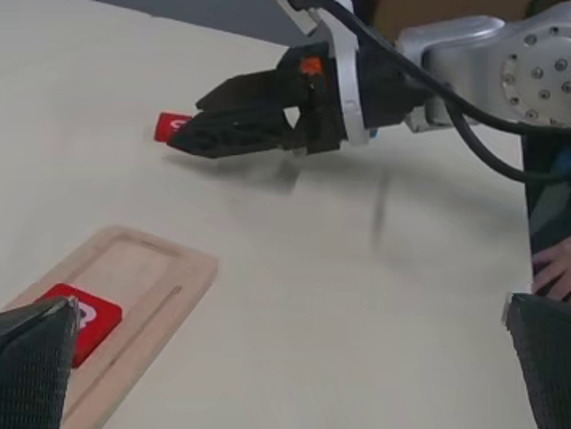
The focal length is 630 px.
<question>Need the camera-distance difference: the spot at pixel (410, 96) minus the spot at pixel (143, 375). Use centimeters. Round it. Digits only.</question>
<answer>14</answer>
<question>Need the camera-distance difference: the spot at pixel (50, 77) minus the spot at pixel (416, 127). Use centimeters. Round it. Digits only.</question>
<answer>8</answer>
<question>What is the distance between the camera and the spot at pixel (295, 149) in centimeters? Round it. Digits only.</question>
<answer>37</answer>
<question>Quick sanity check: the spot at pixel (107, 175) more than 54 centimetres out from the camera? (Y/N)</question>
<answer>N</answer>
